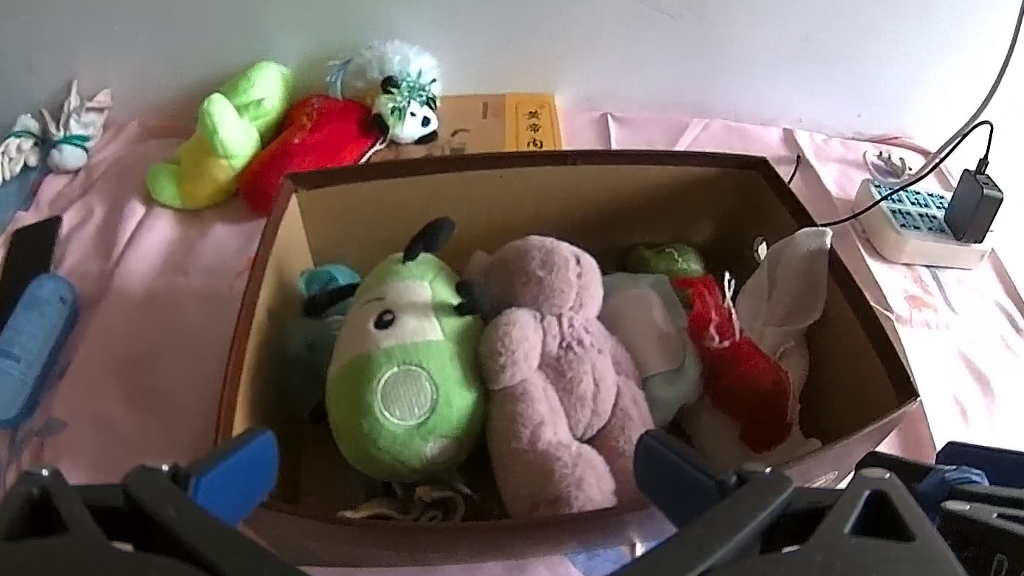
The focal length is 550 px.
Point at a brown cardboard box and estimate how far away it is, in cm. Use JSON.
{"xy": [836, 281], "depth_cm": 25.6}
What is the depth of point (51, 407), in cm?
32.9
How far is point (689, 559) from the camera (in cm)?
6.8
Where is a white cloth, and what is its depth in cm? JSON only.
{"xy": [791, 281], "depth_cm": 27.4}
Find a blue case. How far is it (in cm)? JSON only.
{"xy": [26, 347], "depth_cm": 34.3}
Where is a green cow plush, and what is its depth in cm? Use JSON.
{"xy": [403, 371], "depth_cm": 21.5}
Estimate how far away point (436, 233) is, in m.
0.263
